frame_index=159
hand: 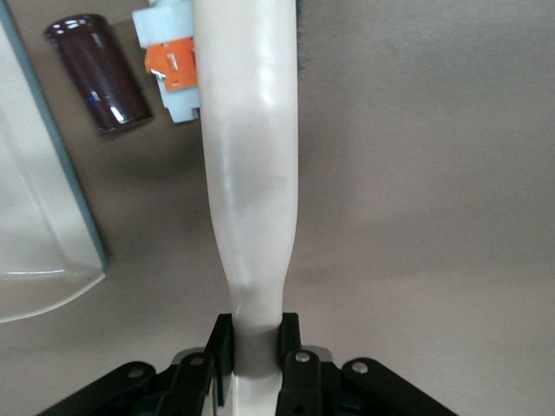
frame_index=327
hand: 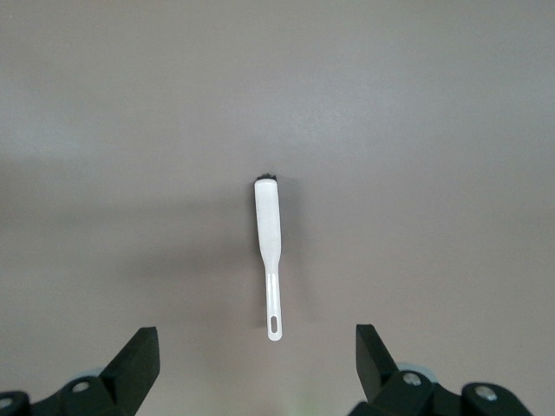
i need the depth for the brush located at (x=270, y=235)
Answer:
The camera is separated from the brush located at (x=270, y=235) by 0.582 meters.
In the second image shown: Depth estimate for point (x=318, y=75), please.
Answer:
Measured from the camera, point (x=318, y=75) is 0.577 meters away.
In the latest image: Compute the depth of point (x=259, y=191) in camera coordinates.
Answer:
Point (x=259, y=191) appears at a camera distance of 0.575 meters.
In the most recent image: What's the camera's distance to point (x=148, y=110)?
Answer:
The depth of point (x=148, y=110) is 0.587 meters.
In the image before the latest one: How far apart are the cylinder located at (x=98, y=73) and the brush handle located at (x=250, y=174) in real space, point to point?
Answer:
The distance separating the cylinder located at (x=98, y=73) and the brush handle located at (x=250, y=174) is roughly 0.106 meters.
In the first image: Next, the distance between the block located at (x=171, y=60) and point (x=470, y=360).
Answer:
The distance separating the block located at (x=171, y=60) and point (x=470, y=360) is roughly 0.264 meters.
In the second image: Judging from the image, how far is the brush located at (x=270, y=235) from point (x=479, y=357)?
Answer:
The distance from the brush located at (x=270, y=235) to point (x=479, y=357) is 0.502 meters.
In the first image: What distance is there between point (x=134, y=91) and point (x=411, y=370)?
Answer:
The Euclidean distance from point (x=134, y=91) to point (x=411, y=370) measures 0.255 meters.
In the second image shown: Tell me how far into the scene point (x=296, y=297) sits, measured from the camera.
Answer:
Relative to the camera, point (x=296, y=297) sits at a depth of 0.649 meters.
